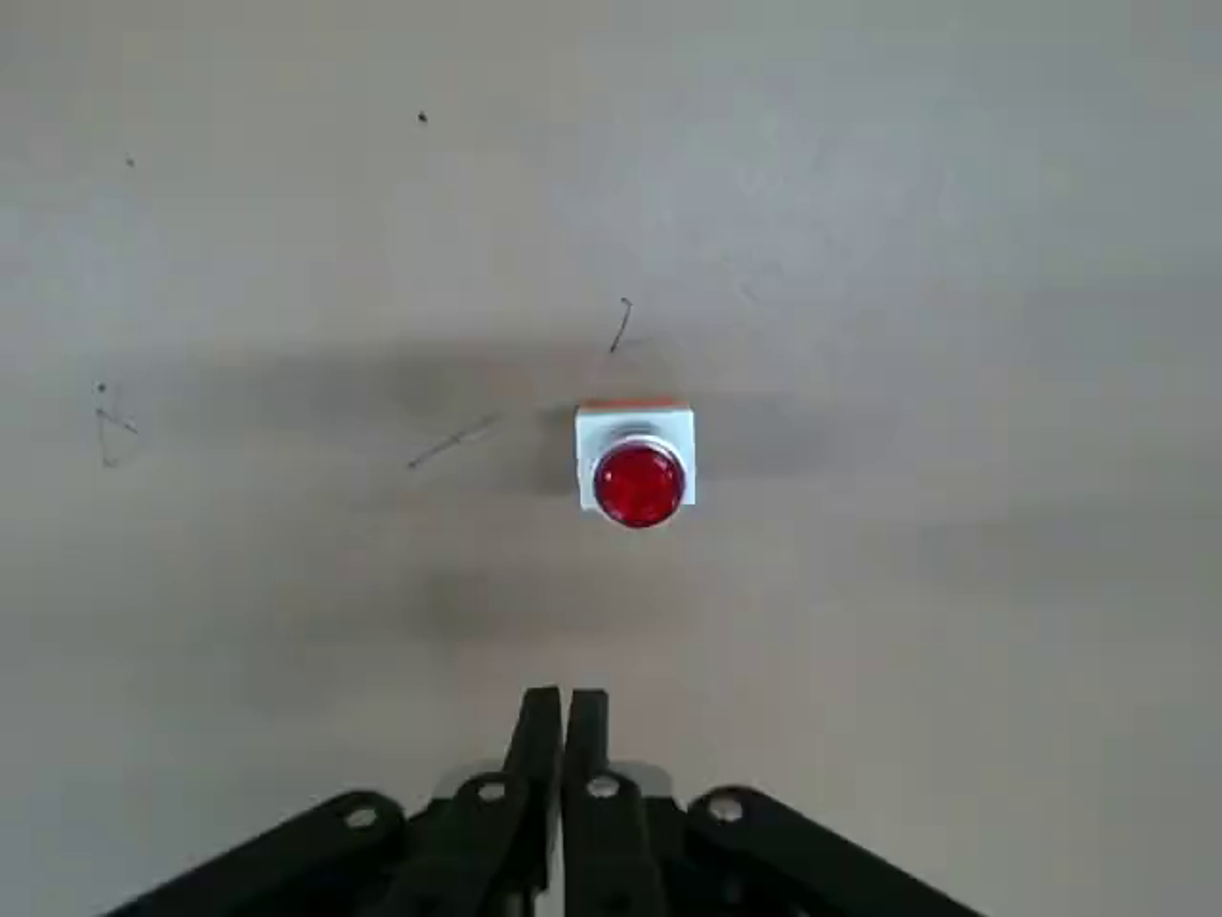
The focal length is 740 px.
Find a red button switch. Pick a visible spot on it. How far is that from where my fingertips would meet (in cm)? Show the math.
Where the fingertips would meet: pixel (572, 721), depth ~ 15.6 cm
Red button switch: pixel (638, 476), depth ~ 20.2 cm
Ahead = object depth - fingertip depth = 20.2 - 15.6 = 4.6 cm
Right of the fingertips ~ 1.5 cm
Down from the fingertips ~ -5.1 cm
Distance = sqrt(ahead**2 + right**2 + down**2) = sqrt(4.6**2 + 1.5**2 + (-5.1)**2) = 7.0 cm
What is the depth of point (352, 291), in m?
0.27
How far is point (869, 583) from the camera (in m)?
0.29
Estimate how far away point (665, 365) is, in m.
0.27
